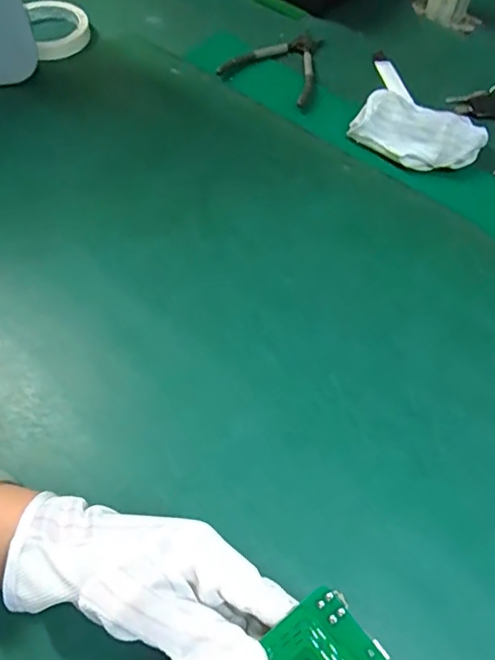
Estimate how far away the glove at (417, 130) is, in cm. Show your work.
Opposite edges: (355, 115), (476, 159)
True size parallel to the image plane: about 13.0 cm
Size in the image = sqrt((476 - 355)^2 + (159 - 115)^2) = 129 px
Focal length: about 520 px
Distance from the camera = focal length * true size / size in the image = 520 * 13.0 / 129 = 52.4 cm
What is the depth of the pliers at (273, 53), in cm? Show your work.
Opposite edges: (220, 65), (310, 99)
True size parallel to the image plane: about 11.2 cm
Size in the image = sqrt((310 - 220)^2 + (99 - 65)^2) = 96 px
Distance from the camera = focal length * true size / size in the image = 520 * 11.2 / 96 = 60.7 cm
